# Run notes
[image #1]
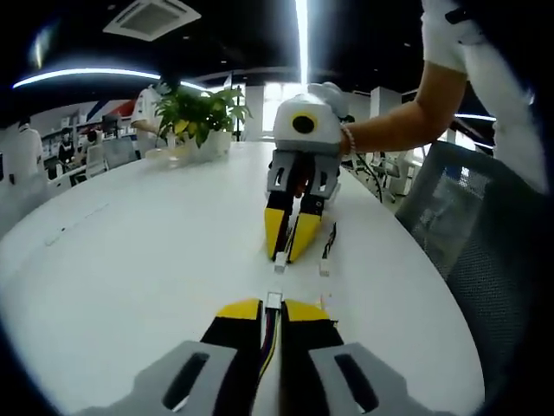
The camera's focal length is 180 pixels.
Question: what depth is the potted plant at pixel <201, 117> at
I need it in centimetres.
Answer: The distance between the camera and the potted plant at pixel <201, 117> comes out to 53.6 cm.

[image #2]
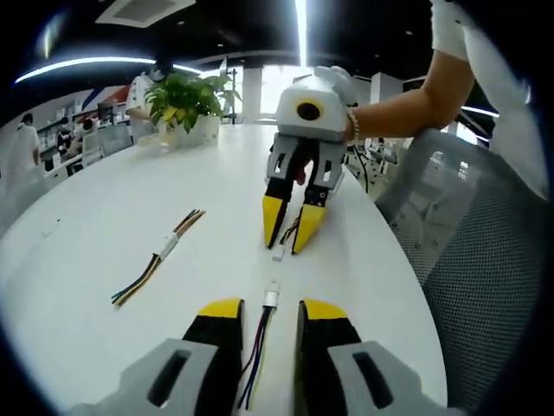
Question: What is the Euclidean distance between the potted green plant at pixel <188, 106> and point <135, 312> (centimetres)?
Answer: The actual distance between the potted green plant at pixel <188, 106> and point <135, 312> is close to 63.9 cm.

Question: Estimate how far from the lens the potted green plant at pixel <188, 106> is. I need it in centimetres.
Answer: From where the picture was taken, the potted green plant at pixel <188, 106> is about 50.4 cm away.

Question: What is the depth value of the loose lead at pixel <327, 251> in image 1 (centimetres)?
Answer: The loose lead at pixel <327, 251> in image 1 is at a depth of 18.7 cm.

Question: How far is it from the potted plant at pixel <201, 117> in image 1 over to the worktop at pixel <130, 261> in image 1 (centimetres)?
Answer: A string stretched from the potted plant at pixel <201, 117> in image 1 to the worktop at pixel <130, 261> in image 1 would measure 56.0 cm.

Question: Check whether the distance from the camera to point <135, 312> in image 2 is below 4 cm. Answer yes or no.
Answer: no

